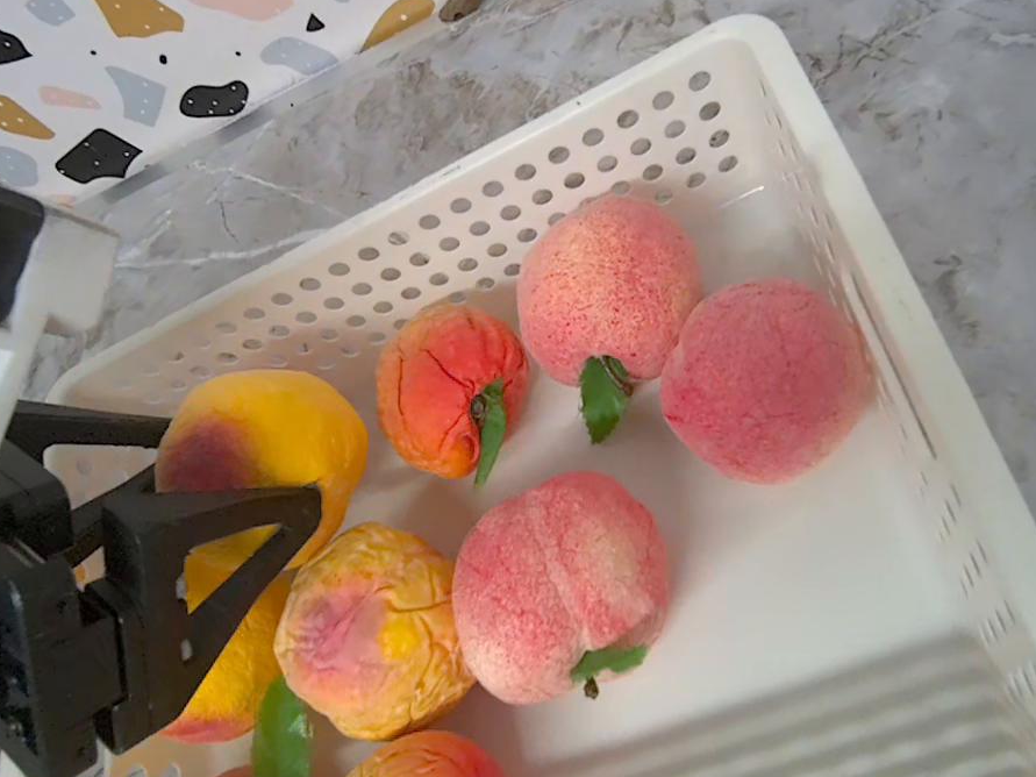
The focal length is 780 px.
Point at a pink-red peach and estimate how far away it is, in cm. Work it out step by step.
Position in the image: (564, 557)
Edges: (454, 604), (669, 569)
Apparent span = √((669 − 454)² + (604 − 569)²) = 218 px
Actual span ≈ 7.0 cm
Distance from the camera = focal length × actual span ÷ apparent span = 780 × 7.0 ÷ 218 = 25.0 cm
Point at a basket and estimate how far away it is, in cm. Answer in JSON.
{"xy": [874, 655], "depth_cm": 26.3}
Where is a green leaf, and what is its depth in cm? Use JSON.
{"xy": [604, 383], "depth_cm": 30.2}
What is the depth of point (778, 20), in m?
0.376
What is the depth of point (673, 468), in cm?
31.2
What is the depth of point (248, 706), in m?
0.294
